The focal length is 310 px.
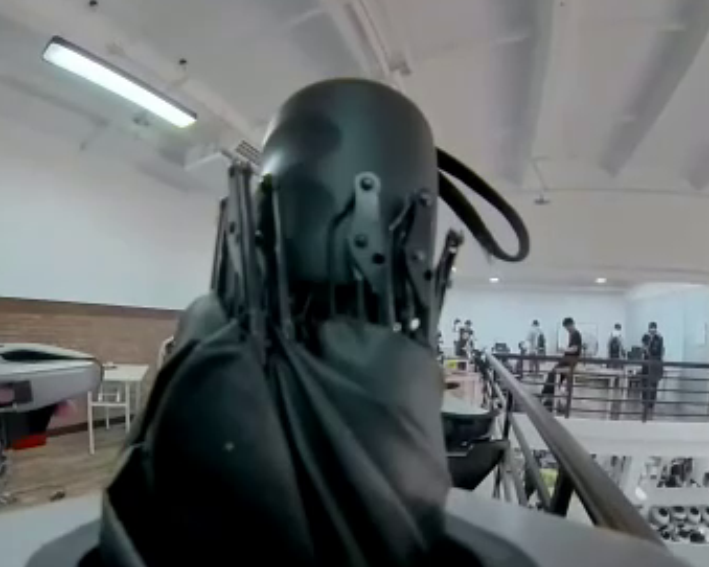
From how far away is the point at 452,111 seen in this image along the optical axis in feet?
9.887

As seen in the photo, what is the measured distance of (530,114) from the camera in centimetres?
290.8

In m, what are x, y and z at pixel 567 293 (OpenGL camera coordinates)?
(3.325, -0.111, -4.647)

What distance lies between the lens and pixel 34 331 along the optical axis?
1.913 metres

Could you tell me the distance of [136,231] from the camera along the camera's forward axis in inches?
116.11

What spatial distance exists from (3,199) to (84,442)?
233.4 centimetres

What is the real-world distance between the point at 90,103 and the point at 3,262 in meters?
1.569

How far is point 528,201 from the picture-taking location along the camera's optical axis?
4.245m

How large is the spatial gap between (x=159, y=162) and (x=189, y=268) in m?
1.367

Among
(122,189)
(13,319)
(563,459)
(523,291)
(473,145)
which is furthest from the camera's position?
(523,291)

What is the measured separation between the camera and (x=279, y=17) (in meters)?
1.798

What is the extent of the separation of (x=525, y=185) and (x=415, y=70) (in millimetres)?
2638

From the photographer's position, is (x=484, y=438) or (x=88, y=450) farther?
(x=88, y=450)

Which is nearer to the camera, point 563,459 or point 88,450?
point 563,459

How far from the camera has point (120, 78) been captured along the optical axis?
1.449 metres

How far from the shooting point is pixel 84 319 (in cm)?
239.4

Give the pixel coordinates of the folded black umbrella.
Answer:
(321, 293)

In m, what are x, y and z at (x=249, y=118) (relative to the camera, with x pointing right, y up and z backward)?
(-0.966, 1.646, -2.827)
